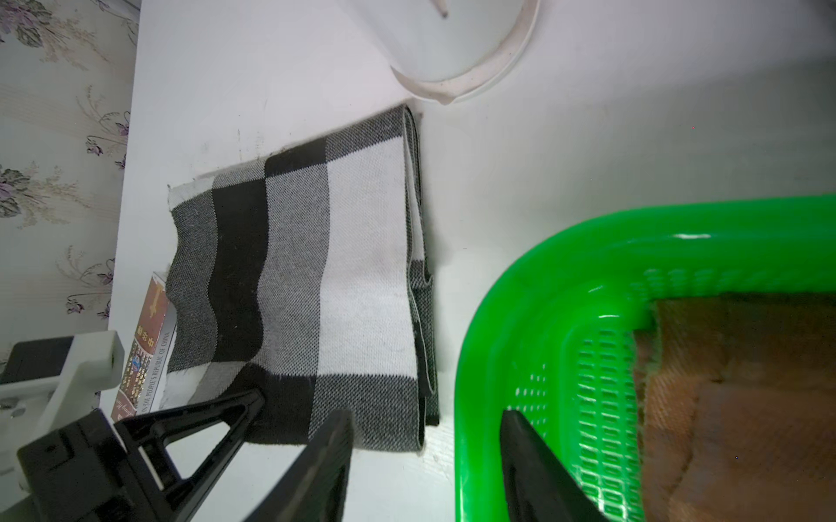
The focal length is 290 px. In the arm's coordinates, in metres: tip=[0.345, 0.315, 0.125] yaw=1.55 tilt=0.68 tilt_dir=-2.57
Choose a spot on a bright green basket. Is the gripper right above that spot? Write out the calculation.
Bright green basket: at (519, 316)
Going straight down, the gripper lands at: (451, 395)
Offset right in the image ~ 0.026 m
Offset up in the image ~ 0.031 m
Image right, in the arm's axes = (cos(yaw), sin(yaw)) = (cos(1.55), sin(1.55)) = (0.021, 1.000)
Image up, in the arm's axes = (-sin(yaw), cos(yaw)) = (-1.000, 0.021)
Move = offset right * image right + offset up * image up = 0.026 * (0.021, 1.000) + 0.031 * (-1.000, 0.021) = (-0.030, 0.027) m
Goal = tip + move = (0.345, 0.315) + (-0.030, 0.027) = (0.315, 0.342) m
Length of the move = sqrt((-0.030)**2 + 0.027**2) = 0.040 m
Lined up (within 0.02 m)? 0.040 >= 0.02, so no
